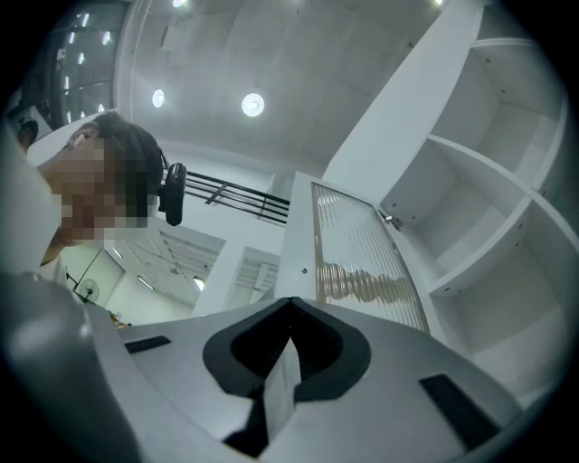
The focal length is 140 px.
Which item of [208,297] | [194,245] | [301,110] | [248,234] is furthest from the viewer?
[301,110]

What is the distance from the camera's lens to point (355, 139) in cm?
125.6

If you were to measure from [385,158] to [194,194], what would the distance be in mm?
2478

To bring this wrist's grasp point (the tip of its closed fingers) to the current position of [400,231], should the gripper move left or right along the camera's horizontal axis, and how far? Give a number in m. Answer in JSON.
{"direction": "right", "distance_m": 0.350}

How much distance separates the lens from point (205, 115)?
316.7 centimetres

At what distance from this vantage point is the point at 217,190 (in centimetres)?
207.6

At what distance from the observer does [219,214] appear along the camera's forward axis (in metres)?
1.547

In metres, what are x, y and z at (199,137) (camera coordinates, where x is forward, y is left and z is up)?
(3.613, 3.076, 3.217)

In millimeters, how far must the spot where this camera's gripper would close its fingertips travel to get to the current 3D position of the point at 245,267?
2085

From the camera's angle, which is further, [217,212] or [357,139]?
[217,212]

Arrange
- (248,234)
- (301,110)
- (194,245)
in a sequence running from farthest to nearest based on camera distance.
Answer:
(301,110), (194,245), (248,234)

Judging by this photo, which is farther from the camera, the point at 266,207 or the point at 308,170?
the point at 308,170

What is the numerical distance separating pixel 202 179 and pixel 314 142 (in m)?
3.463

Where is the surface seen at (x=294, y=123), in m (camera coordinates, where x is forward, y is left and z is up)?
(3.477, -0.133, 3.232)

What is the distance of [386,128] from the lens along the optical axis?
0.767 metres

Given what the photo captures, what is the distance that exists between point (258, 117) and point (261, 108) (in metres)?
1.257

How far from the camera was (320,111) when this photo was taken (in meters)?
3.201

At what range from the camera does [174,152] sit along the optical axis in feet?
9.710

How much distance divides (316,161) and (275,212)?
3.203 metres

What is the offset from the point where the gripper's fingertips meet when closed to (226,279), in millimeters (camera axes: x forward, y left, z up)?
(976, 538, -364)

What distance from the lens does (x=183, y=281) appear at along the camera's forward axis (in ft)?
10.157

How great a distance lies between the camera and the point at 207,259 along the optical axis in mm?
2137

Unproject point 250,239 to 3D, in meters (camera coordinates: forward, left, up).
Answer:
(1.453, 0.432, -0.084)

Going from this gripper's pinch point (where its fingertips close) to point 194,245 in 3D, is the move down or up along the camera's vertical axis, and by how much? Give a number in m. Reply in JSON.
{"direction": "down", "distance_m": 0.171}

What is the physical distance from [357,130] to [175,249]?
10.781 feet

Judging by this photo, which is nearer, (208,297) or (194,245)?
(208,297)

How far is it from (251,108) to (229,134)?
1763 mm
